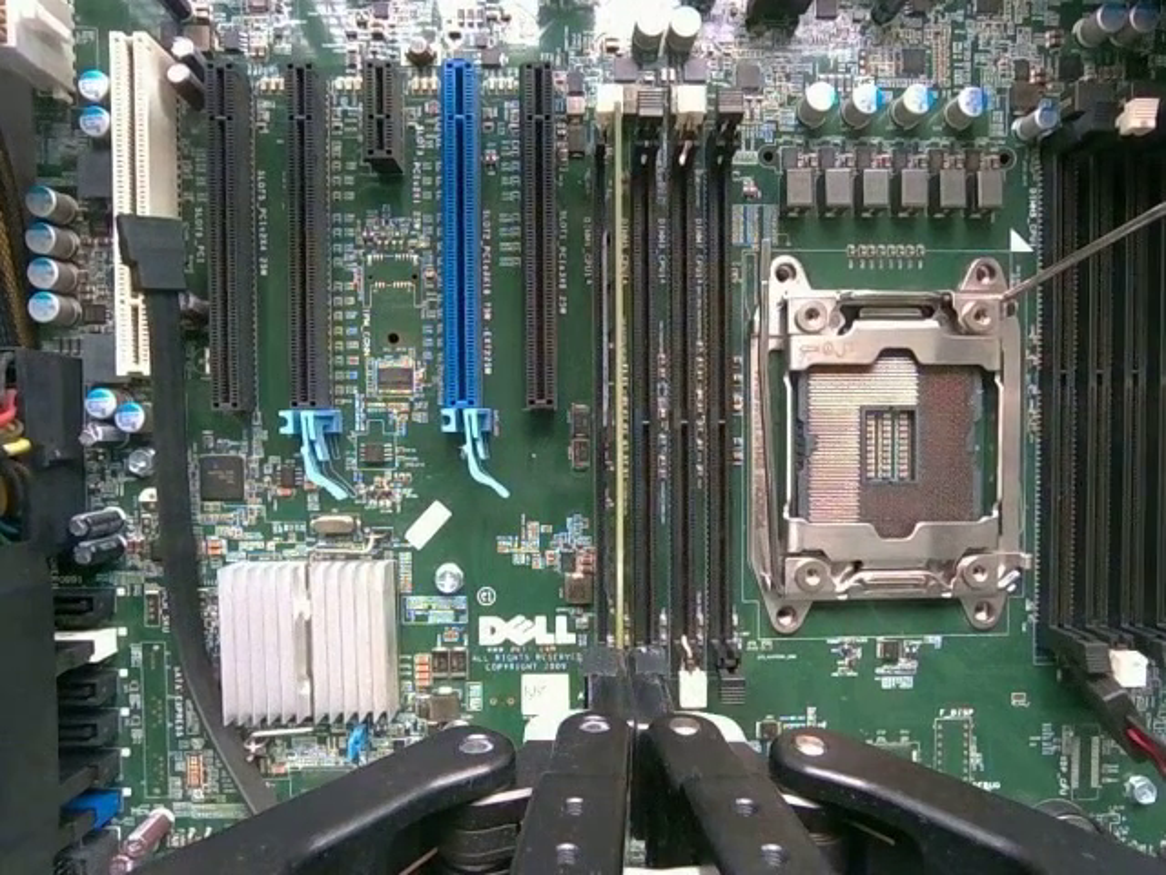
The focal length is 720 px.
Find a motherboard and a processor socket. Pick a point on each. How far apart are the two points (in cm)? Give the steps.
Motherboard: pixel (596, 319), depth ≈ 19.5 cm
Processor socket: pixel (884, 400), depth ≈ 19.6 cm
Difference in the image plane ≈ 8.2 cm
Depth difference = 19.6 - 19.5 = 0.1 cm
Total distance = √(difference in the image plane² + depth difference²) = √(8.2² + 0.1²) = 8.2 cm
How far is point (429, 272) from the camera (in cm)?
19.4
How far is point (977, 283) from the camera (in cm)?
19.8
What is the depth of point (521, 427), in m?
0.196
